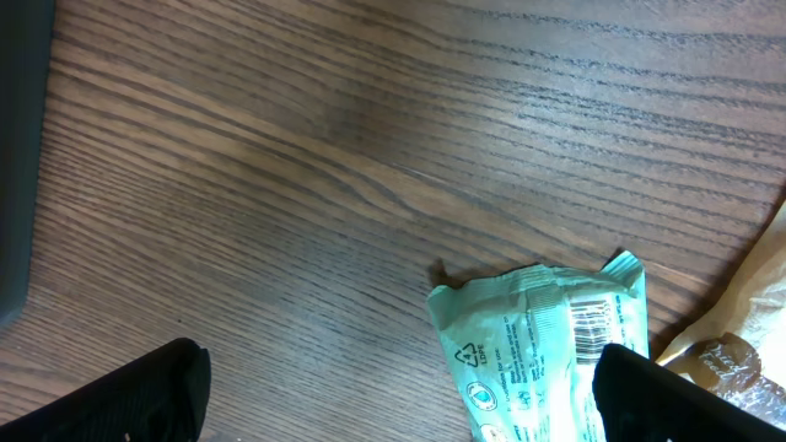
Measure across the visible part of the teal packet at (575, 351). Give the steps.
Physical size ≈ 7.3 cm
Opposite edges: (451, 371), (646, 341)
Apparent size = √((646 − 451)² + (371 − 341)²) = 197 px
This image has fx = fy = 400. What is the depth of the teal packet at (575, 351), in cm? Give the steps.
Distance = focal length × physical size / apparent size = 400 × 7.3 / 197 = 14.8 cm
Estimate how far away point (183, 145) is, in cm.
16.4
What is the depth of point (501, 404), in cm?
15.1
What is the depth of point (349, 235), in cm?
16.7
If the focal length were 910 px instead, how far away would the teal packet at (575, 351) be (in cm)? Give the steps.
Distance = focal length × physical size / apparent size = 910 × 7.3 / 197 = 33.7 cm
